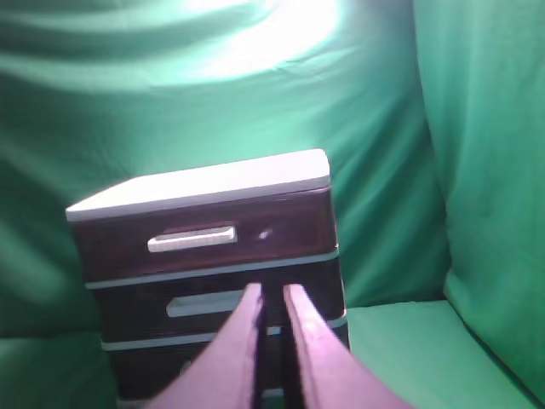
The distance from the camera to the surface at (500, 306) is 525 millimeters.
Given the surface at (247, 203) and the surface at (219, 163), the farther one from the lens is the surface at (219, 163).
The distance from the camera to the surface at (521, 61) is 416 millimeters.
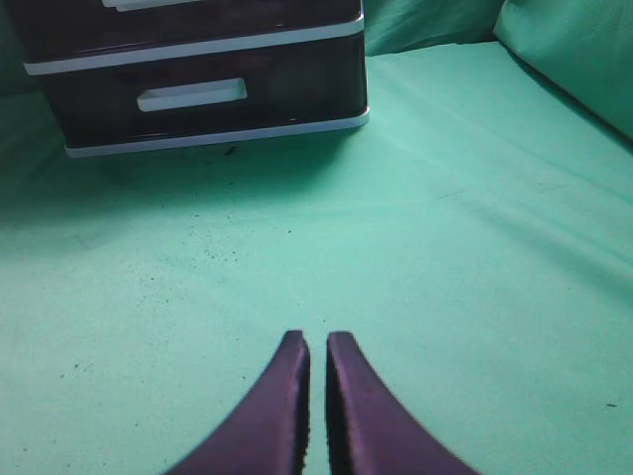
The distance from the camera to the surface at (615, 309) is 266 millimeters.
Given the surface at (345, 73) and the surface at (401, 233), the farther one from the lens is the surface at (345, 73).
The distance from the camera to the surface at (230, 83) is 448 millimeters.
